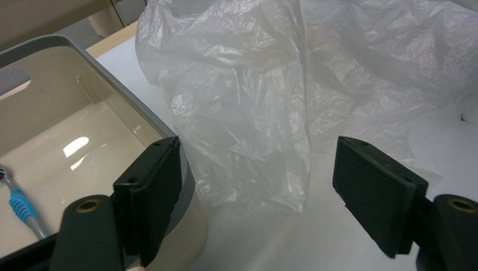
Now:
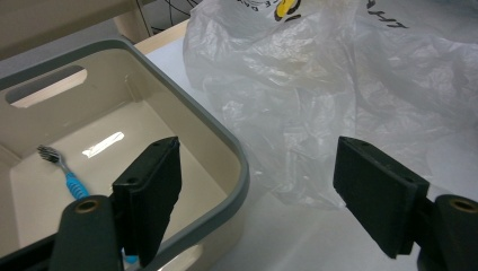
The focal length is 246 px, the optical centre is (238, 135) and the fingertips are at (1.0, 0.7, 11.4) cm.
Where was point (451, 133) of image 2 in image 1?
[433, 109]
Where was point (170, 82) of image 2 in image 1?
[113, 81]
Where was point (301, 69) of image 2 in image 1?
[248, 41]
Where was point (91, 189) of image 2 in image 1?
[39, 206]
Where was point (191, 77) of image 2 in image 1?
[146, 72]
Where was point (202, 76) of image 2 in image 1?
[157, 69]
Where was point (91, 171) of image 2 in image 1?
[42, 185]
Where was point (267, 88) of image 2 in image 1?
[222, 71]
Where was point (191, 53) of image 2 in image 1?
[140, 45]
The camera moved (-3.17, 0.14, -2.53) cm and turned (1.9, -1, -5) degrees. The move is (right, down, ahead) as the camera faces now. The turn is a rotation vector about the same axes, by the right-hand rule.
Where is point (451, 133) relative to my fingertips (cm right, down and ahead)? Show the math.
Match in image 1: (433, 109)
Lens distortion: small
Without the rotation = (433, 109) rotated by (-1.9, 1, 5) degrees = (441, 134)
Parallax in x = 441 - 451 = -10 px
Pixels from centre = 441 - 238 = 203 px
Depth = (focal length × move right - pixels from centre × move ahead) / parallax = (246 × (-3.17) - 203 × (-2.53)) / (-10) = (-779.82 - (-513.59)) / (-10) = -266.23 / (-10) = 26.6 cm
Right of the camera ≈ 23.3 cm
Down from the camera ≈ -0.2 cm
Offset = (right, down, depth) - fingertips = (23.3, -0.2, 26.6) - (1.0, 0.7, 11.4) = (22.3, -0.9, 15.2) cm
If I closed now, would that point be between the fingertips? no
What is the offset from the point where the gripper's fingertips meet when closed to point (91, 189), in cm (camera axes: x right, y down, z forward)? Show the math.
Match in image 1: (39, 206)
Lens distortion: small
Without the rotation = (39, 206) rotated by (-1.9, 1, 5) degrees = (39, 196)
Parallax in x = 39 - 91 = -52 px
Pixels from centre = 39 - 238 = -199 px
Depth = (focal length × move right - pixels from centre × move ahead) / parallax = (246 × (-3.17) - (-199) × (-2.53)) / (-52) = (-779.82 - 503.47) / (-52) = -1283.29 / (-52) = 24.7 cm
Right of the camera ≈ -15.0 cm
Down from the camera ≈ 5.4 cm
Offset = (right, down, depth) - fingertips = (-15.0, 5.4, 24.7) - (1.0, 0.7, 11.4) = (-16.0, 4.7, 13.3) cm
If I closed now, would that point be between the fingertips? no
